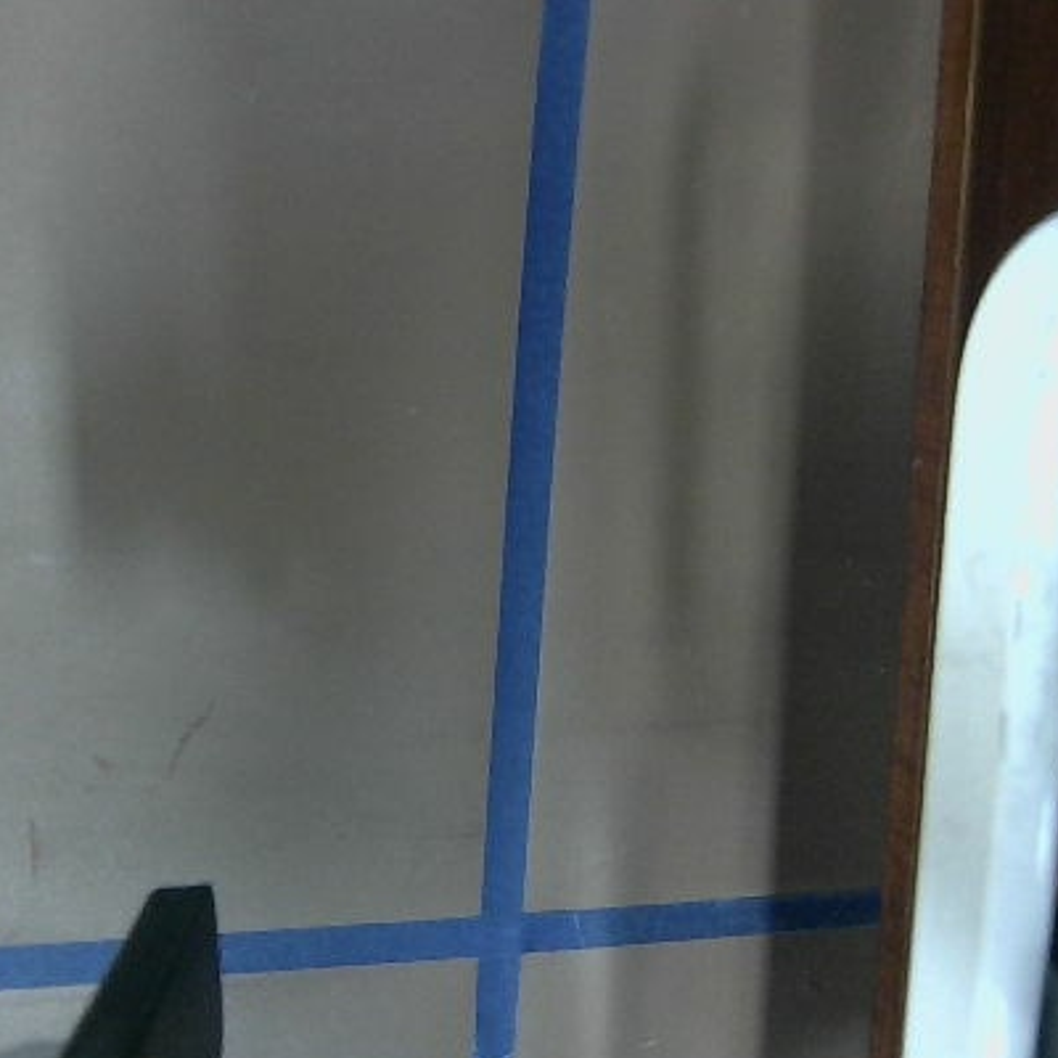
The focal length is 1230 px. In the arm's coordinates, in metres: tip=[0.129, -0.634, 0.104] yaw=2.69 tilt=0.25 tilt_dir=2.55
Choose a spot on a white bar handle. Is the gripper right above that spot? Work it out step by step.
White bar handle: at (1024, 620)
Going straight down, the gripper lands at: (419, 660)
Error right in the image ≈ 0.039 m
Error up in the image ≈ 0.044 m
Image right, in the arm's axes = (cos(yaw), sin(yaw)) = (cos(2.69), sin(2.69)) = (-0.900, 0.436)
Image up, in the arm's axes = (-sin(yaw), cos(yaw)) = (-0.436, -0.900)
Move = error right * image right + error up * image up = 0.039 * (-0.900, 0.436) + 0.044 * (-0.436, -0.900) = (-0.054, -0.023) m
New position = tip + move = (0.129, -0.634) + (-0.054, -0.023) = (0.075, -0.657) m
Distance to move = sqrt((-0.054)^2 + (-0.023)^2) = 0.059 m
Lined up (within 0.02 m)? 0.059 >= 0.02, so no
